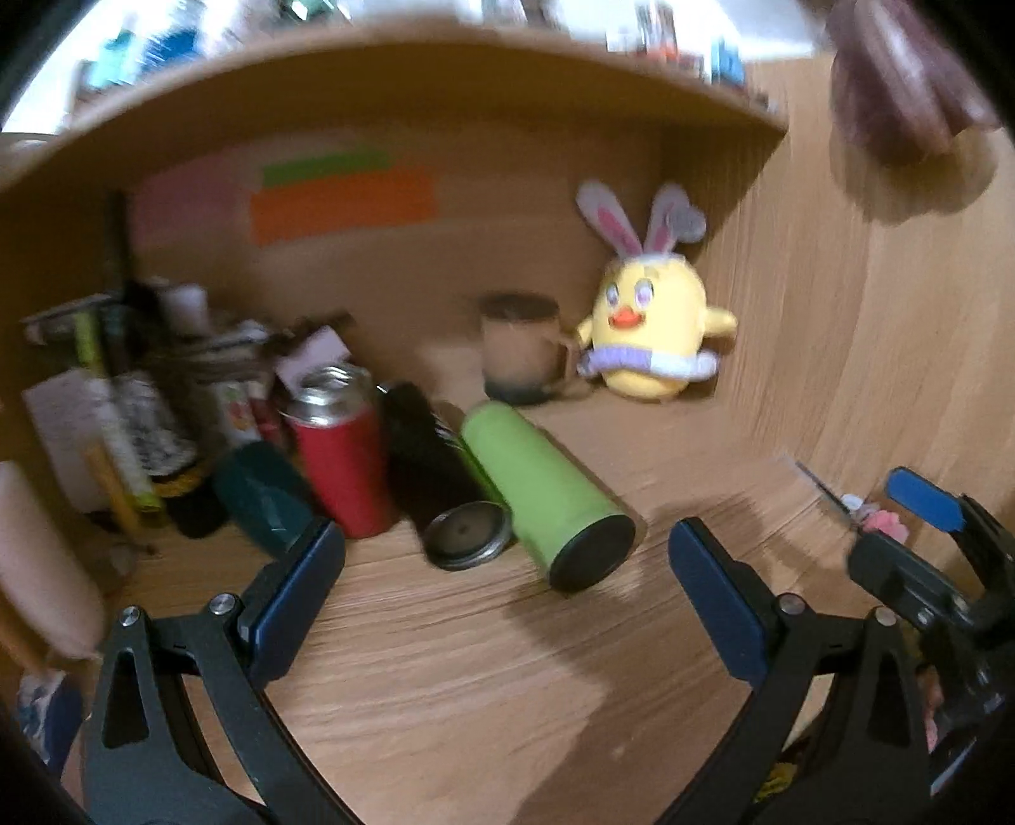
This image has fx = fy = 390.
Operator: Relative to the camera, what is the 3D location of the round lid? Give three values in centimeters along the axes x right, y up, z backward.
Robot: (-2.7, -8.5, -25.9)
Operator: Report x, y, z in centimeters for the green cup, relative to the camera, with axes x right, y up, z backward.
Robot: (2.5, -5.2, -24.7)
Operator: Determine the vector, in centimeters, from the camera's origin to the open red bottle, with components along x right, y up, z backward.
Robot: (-10.9, -3.0, -24.2)
